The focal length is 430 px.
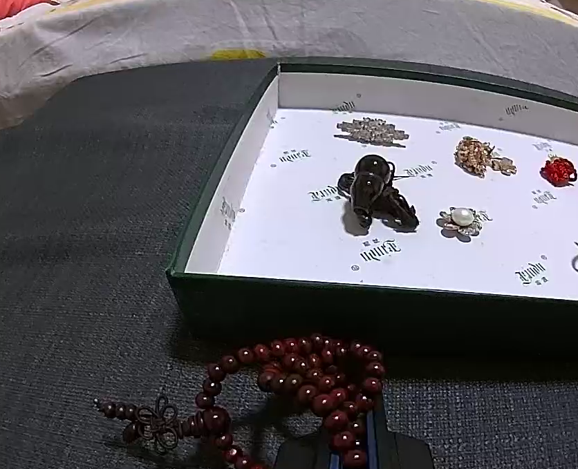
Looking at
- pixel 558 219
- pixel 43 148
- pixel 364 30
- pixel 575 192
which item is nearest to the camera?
pixel 558 219

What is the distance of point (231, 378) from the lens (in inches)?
5.47

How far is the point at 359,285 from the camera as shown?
0.121 m

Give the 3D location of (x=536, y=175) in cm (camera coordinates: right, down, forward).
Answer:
(15.5, -4.3, 23.8)

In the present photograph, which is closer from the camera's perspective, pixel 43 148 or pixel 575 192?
pixel 575 192

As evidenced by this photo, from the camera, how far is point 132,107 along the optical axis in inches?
13.67

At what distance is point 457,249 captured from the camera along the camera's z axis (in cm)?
18.5

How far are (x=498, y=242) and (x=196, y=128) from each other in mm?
205

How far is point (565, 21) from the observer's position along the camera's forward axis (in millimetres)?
420

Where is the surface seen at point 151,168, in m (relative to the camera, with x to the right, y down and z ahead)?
(-0.083, -0.041, 0.245)

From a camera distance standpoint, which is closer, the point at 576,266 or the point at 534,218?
the point at 576,266

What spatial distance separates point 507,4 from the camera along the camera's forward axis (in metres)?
0.426

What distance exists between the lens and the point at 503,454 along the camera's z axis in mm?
111

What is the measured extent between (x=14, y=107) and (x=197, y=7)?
1.093ft

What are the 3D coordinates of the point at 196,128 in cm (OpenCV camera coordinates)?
(-6.4, -7.4, 28.4)

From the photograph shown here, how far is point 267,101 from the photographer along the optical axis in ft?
0.893

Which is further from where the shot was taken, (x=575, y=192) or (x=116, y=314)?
(x=575, y=192)

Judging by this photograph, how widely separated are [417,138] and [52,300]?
0.761 ft

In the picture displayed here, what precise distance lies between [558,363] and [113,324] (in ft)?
0.582

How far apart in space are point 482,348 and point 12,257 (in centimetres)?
22.8

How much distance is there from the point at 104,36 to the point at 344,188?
487 mm

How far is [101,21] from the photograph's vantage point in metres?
0.505

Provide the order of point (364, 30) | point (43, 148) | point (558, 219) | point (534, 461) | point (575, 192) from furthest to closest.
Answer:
point (364, 30) > point (43, 148) > point (575, 192) > point (558, 219) > point (534, 461)
